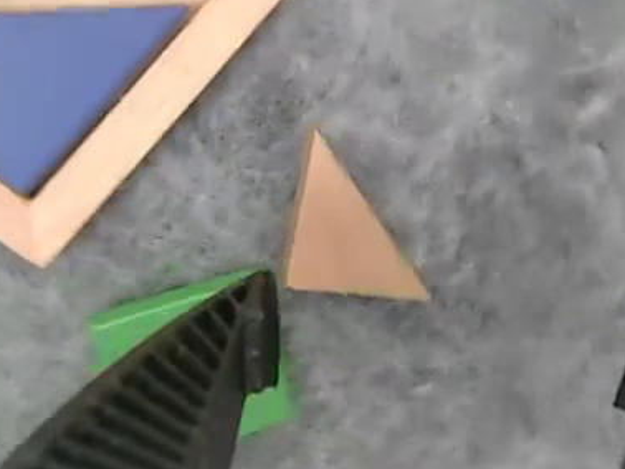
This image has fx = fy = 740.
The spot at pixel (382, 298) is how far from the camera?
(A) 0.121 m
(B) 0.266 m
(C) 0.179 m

(C)

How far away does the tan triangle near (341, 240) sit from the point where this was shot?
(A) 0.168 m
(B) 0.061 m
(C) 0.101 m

(A)

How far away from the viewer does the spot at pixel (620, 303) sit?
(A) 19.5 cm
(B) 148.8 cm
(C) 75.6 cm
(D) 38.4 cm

(A)

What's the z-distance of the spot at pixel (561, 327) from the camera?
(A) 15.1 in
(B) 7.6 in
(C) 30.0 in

(B)

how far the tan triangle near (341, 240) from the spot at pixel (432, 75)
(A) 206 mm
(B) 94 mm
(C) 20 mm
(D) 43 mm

(D)

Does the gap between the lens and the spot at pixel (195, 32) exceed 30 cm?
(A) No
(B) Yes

(A)

